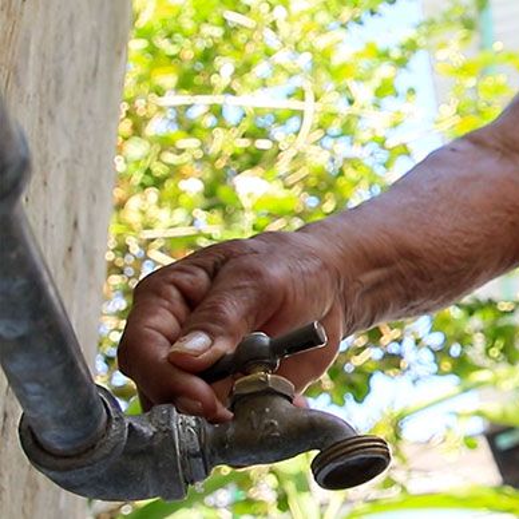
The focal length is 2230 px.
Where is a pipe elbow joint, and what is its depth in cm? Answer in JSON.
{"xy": [125, 456], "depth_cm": 91.0}
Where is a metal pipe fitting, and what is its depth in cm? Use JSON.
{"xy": [292, 435], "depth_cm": 94.1}
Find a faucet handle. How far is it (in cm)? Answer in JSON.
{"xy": [265, 352], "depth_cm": 96.2}
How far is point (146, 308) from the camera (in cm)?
103.6
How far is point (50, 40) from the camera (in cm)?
128.7
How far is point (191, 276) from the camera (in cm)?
107.1
